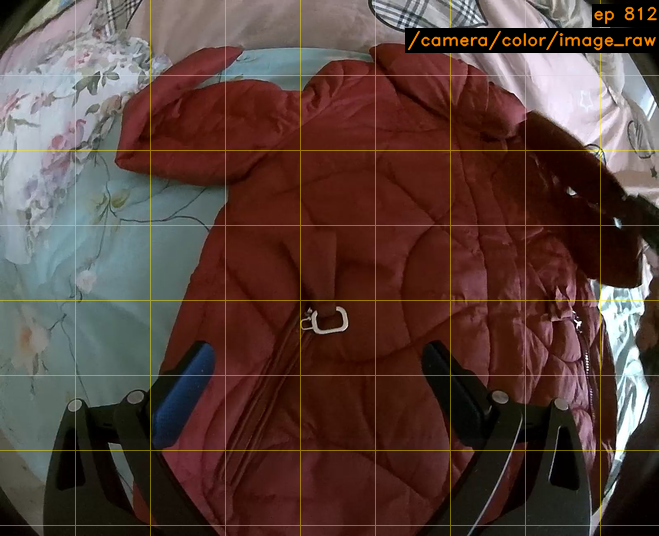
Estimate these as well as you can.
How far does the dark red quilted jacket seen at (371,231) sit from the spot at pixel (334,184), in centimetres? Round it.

Measured point to point, the spot at pixel (334,184) and the dark red quilted jacket seen at (371,231) are 4 centimeters apart.

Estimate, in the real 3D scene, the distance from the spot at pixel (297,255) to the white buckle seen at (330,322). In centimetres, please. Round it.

Measured in 3D, the distance from the spot at pixel (297,255) to the white buckle seen at (330,322) is 4 centimeters.

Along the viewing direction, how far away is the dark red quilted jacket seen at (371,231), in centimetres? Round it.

Seen from the camera, the dark red quilted jacket seen at (371,231) lies at a depth of 17 centimeters.

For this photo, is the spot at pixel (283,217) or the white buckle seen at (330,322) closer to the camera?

Of the spot at pixel (283,217) and the white buckle seen at (330,322), the shallower in depth is the white buckle seen at (330,322).

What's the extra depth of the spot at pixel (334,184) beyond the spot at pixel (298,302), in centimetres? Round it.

Behind the spot at pixel (298,302), at a greater camera distance, sits the spot at pixel (334,184), by 3 centimeters.

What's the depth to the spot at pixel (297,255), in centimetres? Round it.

The depth of the spot at pixel (297,255) is 15 centimeters.

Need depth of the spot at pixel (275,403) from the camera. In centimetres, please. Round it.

The range from the camera to the spot at pixel (275,403) is 12 centimeters.

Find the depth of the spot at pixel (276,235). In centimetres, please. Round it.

From the lens, the spot at pixel (276,235) is about 16 centimeters away.

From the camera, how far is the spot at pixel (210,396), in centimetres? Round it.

The spot at pixel (210,396) is at a depth of 11 centimeters.

